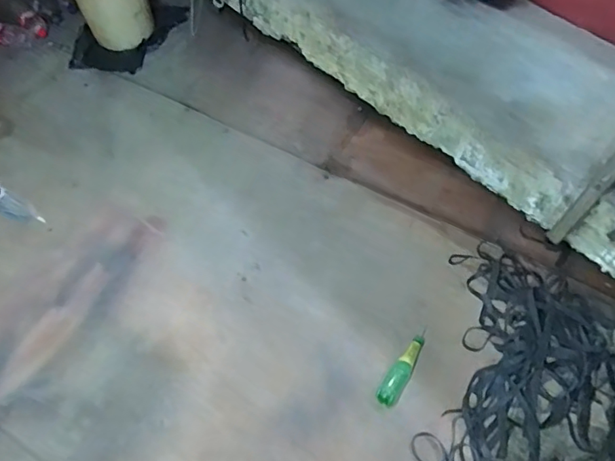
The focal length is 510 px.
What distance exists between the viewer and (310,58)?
166.6 centimetres

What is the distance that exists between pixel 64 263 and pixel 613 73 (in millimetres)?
1535

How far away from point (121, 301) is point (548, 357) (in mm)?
1278

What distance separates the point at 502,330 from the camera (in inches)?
59.64

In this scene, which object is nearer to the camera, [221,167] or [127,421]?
[127,421]

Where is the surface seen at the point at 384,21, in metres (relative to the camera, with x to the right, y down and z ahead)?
(0.197, -0.534, 1.313)

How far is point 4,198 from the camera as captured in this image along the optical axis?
1.178 meters

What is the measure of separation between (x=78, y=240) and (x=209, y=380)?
63.2 centimetres

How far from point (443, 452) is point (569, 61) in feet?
3.242

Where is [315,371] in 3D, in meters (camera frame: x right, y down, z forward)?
(0.022, 0.406, 1.475)

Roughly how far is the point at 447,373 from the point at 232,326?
0.638 metres

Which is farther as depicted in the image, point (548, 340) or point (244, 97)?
point (244, 97)

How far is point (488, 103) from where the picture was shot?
1.247 meters

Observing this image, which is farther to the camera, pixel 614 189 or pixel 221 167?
pixel 221 167

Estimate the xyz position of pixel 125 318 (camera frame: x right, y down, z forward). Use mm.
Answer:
(-559, 270, 1564)

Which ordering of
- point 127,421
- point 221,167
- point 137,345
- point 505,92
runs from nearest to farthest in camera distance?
point 505,92
point 127,421
point 137,345
point 221,167

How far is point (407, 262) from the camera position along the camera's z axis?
5.404 ft

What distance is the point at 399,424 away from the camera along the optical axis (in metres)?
1.388

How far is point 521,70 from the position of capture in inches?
44.38

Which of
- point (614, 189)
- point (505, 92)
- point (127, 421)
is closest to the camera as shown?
point (614, 189)

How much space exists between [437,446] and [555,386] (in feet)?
1.263

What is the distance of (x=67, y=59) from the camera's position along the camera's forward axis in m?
2.038

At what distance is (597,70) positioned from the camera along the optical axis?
1.023m
